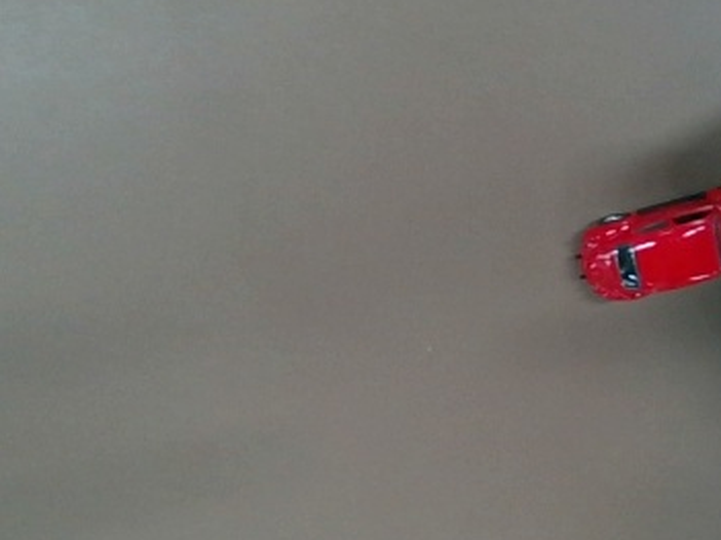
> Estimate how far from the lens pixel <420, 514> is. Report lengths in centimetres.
roughly 48.4 centimetres
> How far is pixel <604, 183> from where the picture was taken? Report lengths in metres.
roughly 0.425 metres
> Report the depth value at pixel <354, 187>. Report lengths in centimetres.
roughly 43.6 centimetres
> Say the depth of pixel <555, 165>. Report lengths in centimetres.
roughly 42.4 centimetres
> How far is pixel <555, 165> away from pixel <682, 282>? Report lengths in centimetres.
roughly 9.3 centimetres
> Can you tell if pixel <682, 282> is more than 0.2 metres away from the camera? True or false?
true
